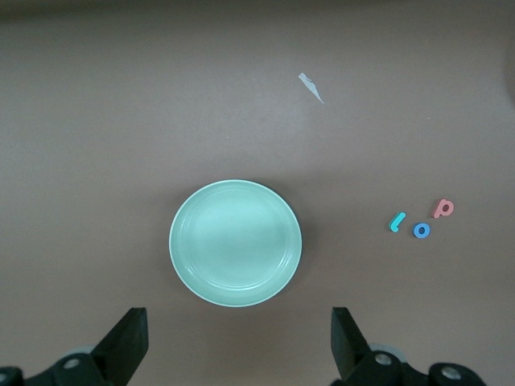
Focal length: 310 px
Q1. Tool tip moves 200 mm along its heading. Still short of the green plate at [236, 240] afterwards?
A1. yes

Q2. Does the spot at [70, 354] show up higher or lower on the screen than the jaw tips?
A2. lower

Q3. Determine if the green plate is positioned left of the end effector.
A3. yes

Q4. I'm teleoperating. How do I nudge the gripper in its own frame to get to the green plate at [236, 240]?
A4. 26 mm left, 35 mm down, 320 mm forward

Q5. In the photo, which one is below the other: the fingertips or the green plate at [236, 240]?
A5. the fingertips

